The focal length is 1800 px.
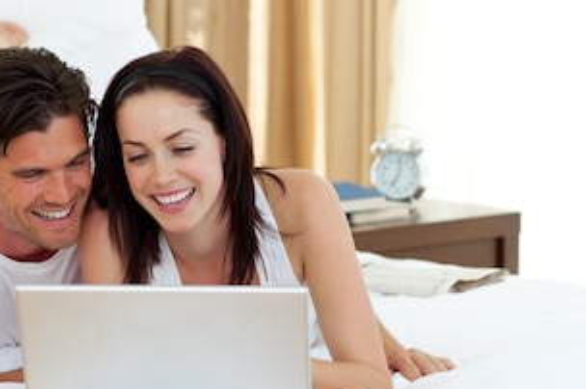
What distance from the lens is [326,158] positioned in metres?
4.75

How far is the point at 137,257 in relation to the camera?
2.31 metres

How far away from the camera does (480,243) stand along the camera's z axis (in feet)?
12.6

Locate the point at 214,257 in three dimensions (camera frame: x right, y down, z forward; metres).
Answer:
(-0.10, 0.08, 2.41)

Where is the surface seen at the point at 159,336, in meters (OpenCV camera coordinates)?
(-0.14, 0.15, 1.93)

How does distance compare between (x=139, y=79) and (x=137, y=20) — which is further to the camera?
(x=137, y=20)

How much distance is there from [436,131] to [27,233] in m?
2.39

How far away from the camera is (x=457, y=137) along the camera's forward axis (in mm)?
4522

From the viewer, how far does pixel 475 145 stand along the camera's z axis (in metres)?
4.45

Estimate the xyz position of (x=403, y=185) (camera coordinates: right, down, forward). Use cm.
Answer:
(23, -2, 381)

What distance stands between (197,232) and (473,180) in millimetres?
2150

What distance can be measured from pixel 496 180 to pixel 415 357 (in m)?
2.04

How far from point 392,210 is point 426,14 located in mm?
907

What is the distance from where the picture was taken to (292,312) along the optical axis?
1906 mm

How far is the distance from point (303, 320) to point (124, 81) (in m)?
0.48

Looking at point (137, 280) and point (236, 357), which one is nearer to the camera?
point (236, 357)

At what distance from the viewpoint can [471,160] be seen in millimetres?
4462

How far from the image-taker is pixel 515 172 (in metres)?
4.40

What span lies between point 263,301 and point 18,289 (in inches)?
10.6

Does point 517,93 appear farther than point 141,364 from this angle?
Yes

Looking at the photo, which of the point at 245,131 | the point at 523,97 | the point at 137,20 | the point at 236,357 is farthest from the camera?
the point at 523,97

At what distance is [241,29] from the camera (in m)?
4.73

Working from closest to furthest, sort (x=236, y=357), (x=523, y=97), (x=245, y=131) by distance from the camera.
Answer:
(x=236, y=357) → (x=245, y=131) → (x=523, y=97)
